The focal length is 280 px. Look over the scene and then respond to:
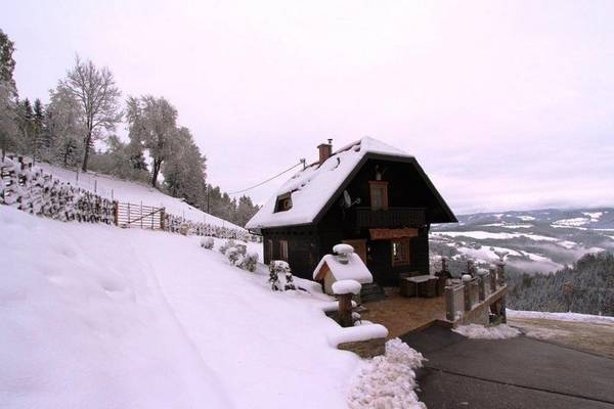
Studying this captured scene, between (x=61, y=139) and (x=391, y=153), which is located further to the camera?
(x=61, y=139)

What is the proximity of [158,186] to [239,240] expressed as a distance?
76.1 feet

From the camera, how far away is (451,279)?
14.5 m

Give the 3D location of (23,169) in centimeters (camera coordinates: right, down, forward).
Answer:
(-759, -94, 756)

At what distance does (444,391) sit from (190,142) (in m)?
45.0

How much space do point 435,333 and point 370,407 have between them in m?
5.08

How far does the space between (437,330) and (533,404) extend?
148 inches

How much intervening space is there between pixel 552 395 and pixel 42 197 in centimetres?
1319

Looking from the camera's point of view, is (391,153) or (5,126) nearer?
(391,153)

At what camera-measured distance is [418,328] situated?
8.41 metres

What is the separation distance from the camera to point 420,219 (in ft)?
46.1

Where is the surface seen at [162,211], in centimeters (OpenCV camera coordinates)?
(-1183, 54, 2311)

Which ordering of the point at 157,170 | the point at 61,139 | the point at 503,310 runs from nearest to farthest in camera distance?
the point at 503,310 < the point at 61,139 < the point at 157,170

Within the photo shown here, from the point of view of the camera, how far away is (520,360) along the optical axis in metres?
6.90

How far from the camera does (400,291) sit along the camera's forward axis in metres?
12.8

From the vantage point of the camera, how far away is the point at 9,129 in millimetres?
21875

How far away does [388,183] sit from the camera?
14.3 m

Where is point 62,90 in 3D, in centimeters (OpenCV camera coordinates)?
(-2879, -1346, 3338)

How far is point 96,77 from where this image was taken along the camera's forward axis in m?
35.0

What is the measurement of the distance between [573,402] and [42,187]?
13.4m

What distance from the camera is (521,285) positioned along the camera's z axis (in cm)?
4809

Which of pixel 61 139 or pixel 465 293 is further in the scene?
pixel 61 139

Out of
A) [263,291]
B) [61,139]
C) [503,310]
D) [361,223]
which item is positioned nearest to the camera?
[263,291]
